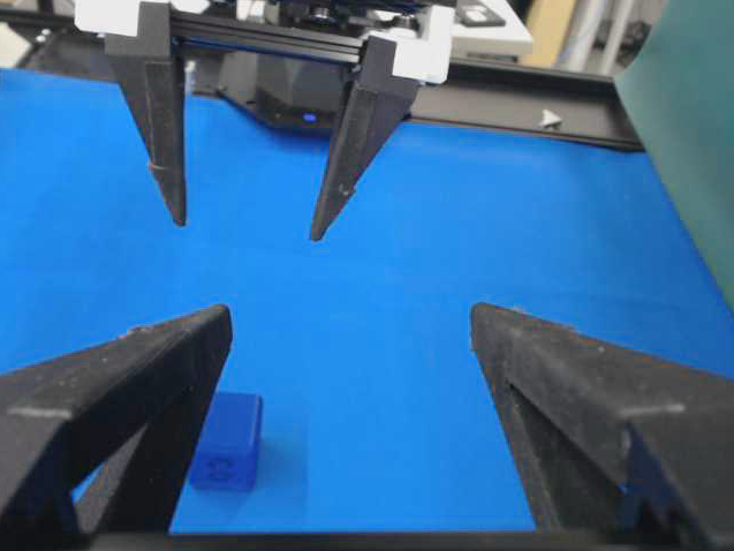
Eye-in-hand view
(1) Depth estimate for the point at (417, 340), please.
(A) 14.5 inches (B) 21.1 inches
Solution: (B) 21.1 inches
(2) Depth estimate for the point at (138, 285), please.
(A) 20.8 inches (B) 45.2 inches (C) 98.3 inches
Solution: (A) 20.8 inches
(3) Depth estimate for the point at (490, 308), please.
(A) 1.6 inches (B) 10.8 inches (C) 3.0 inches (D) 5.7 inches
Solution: (D) 5.7 inches
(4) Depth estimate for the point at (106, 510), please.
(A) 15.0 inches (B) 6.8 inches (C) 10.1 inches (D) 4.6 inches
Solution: (D) 4.6 inches
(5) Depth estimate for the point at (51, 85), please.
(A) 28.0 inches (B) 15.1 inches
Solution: (A) 28.0 inches
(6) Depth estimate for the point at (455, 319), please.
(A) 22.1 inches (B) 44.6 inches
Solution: (A) 22.1 inches
